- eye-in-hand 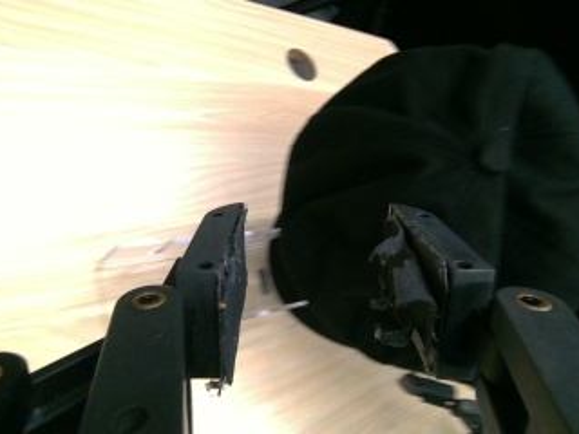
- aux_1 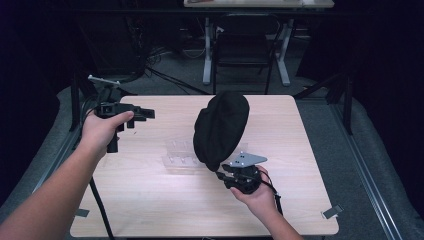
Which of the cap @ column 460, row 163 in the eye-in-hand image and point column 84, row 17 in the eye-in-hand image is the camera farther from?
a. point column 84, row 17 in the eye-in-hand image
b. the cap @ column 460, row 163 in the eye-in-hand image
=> a
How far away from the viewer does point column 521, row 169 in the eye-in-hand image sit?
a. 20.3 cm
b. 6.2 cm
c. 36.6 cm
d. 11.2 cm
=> a
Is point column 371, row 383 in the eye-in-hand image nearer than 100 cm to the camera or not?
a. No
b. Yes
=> b
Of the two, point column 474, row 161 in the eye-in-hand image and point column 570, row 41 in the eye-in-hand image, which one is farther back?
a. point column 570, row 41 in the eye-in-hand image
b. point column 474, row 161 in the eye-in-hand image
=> a
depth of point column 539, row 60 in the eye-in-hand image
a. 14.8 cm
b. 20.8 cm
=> b
